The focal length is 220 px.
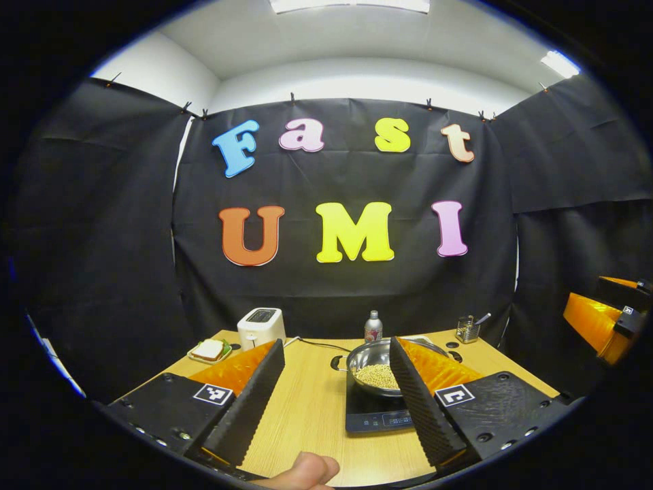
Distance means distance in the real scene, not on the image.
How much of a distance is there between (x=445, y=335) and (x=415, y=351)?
0.808m

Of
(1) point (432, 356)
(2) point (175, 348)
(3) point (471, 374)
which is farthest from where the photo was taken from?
(2) point (175, 348)

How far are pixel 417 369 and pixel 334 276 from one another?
86.4 cm

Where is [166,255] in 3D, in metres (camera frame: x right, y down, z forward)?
(-0.790, 0.054, 0.857)

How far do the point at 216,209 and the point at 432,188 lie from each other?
1.043 metres

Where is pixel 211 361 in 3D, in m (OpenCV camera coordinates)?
(-0.390, 0.432, 0.550)

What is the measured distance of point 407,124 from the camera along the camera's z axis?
3.201 ft

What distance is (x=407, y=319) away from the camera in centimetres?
90.8

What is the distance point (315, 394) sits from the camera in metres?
0.450

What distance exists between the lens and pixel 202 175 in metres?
0.955

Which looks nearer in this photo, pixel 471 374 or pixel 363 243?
pixel 471 374

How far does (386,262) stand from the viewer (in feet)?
3.106

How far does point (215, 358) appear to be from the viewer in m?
0.567

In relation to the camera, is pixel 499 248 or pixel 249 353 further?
pixel 499 248

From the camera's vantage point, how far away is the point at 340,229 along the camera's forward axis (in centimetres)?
95.6

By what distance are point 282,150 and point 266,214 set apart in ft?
1.243

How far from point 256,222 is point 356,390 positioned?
840 mm

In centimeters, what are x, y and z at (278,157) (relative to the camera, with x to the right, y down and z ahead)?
(-24.0, -48.2, 96.9)

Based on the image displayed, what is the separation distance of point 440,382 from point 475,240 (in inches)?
40.33

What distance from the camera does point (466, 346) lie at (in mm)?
578

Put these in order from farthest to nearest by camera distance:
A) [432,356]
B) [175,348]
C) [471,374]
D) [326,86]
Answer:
[326,86]
[175,348]
[432,356]
[471,374]

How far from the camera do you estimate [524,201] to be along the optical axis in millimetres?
721

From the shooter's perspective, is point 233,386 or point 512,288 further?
point 512,288
